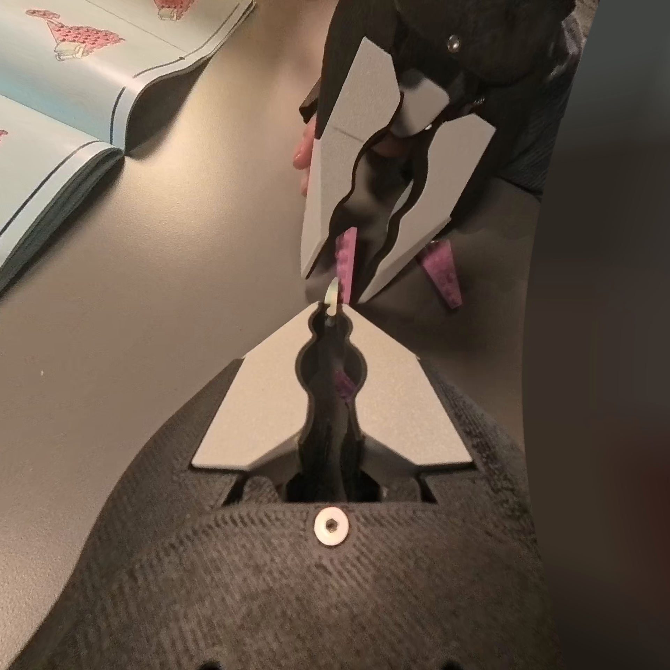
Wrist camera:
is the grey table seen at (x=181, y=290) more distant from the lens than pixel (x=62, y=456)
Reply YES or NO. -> YES.
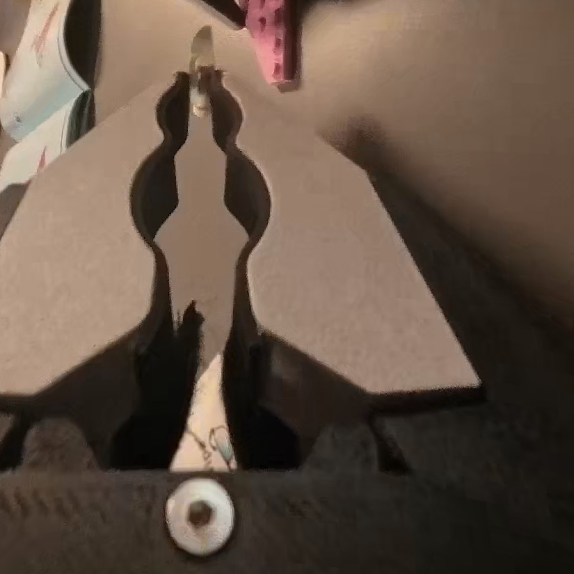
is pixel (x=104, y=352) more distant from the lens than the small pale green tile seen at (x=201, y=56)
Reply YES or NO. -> NO.
